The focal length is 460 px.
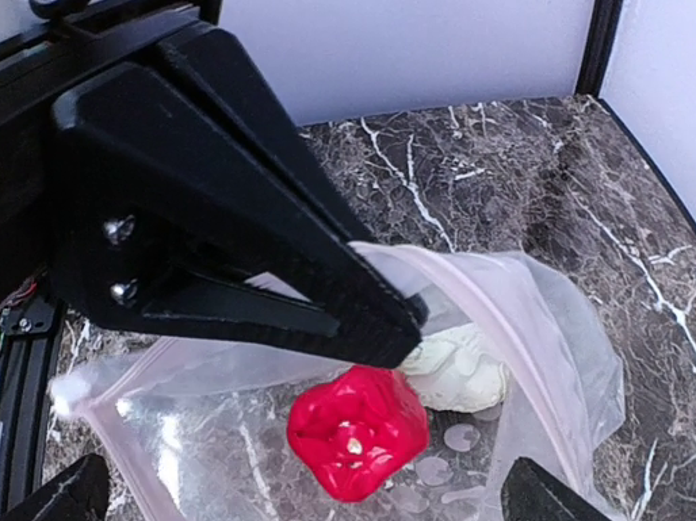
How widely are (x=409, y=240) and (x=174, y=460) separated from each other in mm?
296

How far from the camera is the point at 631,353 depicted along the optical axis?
0.362 m

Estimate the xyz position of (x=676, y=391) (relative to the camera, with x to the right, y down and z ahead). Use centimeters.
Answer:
(29.7, 11.7, 33.6)

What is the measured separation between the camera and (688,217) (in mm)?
460

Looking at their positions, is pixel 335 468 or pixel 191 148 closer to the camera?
pixel 191 148

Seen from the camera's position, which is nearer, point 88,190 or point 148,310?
point 88,190

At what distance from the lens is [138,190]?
7.1 centimetres

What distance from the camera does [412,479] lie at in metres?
0.321

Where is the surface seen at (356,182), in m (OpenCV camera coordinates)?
(0.010, -0.086, 0.506)

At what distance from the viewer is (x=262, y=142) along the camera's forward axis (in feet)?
0.271

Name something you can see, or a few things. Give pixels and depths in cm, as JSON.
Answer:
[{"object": "white-green cabbage", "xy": [461, 363], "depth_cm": 30.0}, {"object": "red pepper", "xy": [358, 431], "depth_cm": 22.6}]

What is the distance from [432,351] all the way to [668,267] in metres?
0.308

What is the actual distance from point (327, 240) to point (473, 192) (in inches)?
17.06

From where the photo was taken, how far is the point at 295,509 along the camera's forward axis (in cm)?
31.1

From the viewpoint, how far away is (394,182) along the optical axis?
50.3 cm

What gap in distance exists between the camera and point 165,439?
346mm

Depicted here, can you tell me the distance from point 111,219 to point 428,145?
0.498 m

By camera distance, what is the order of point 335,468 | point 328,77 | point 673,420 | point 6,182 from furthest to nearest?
point 328,77
point 673,420
point 335,468
point 6,182
